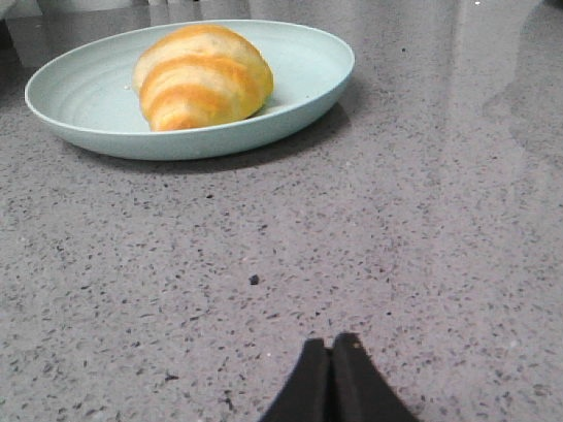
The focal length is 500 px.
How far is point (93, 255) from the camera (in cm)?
21.6
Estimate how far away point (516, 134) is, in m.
0.289
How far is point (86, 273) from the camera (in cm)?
20.6
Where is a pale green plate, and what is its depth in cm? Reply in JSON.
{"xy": [309, 72], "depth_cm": 36.4}
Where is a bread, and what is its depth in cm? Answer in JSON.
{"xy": [201, 77], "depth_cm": 28.0}
